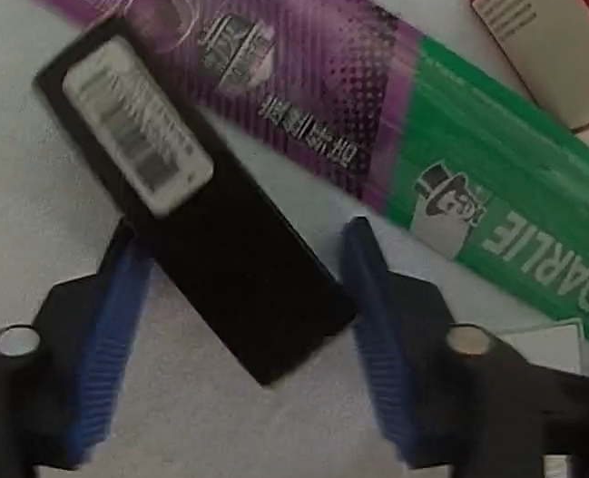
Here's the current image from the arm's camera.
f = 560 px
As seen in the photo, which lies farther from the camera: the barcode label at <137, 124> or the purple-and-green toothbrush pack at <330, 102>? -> The purple-and-green toothbrush pack
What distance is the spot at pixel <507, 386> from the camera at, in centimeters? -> 7.7 cm
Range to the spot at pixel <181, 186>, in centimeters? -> 10.5 cm
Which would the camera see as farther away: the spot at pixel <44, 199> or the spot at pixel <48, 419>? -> The spot at pixel <44, 199>
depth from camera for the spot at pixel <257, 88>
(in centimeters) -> 13.1 cm
